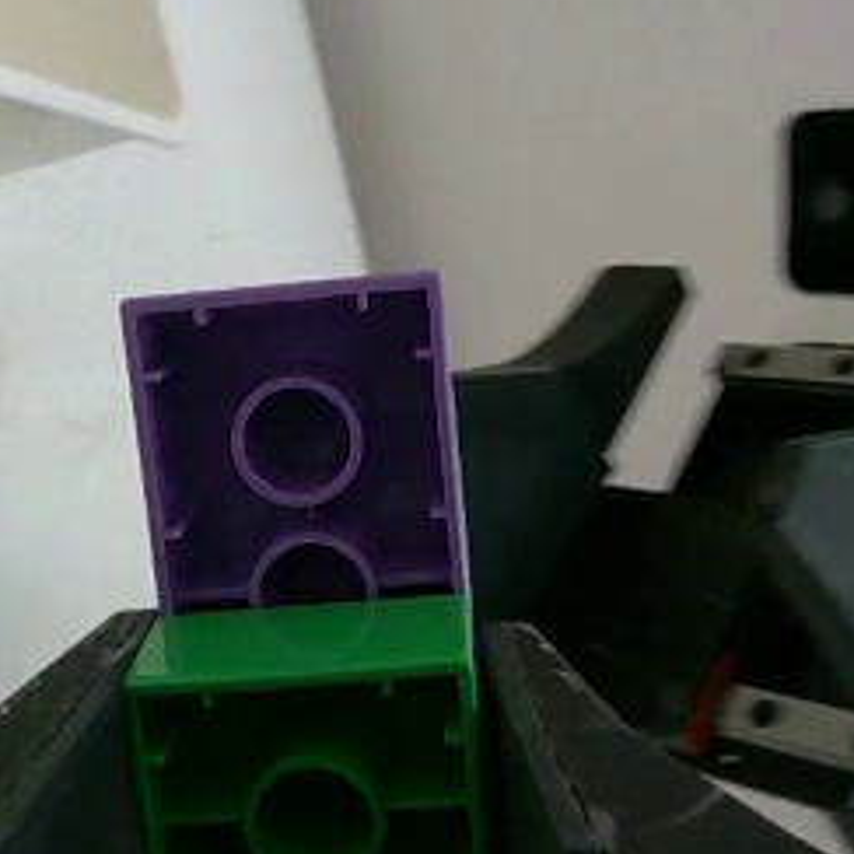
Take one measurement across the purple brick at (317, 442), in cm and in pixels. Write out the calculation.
Physical size ~ 3.2 cm
Endpoints: (141, 460), (451, 429)
Size in the image = sqrt((451 - 141)**2 + (460 - 429)**2) = 312 px
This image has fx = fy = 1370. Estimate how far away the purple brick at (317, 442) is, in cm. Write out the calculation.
Depth = focal length * physical size / size in the image = 1370 * 3.2 / 312 = 14.1 cm
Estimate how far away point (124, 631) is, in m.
0.138
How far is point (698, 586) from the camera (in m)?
0.258
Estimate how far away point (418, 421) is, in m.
0.141
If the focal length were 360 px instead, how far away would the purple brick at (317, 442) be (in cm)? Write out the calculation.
Depth = focal length * physical size / size in the image = 360 * 3.2 / 312 = 3.7 cm
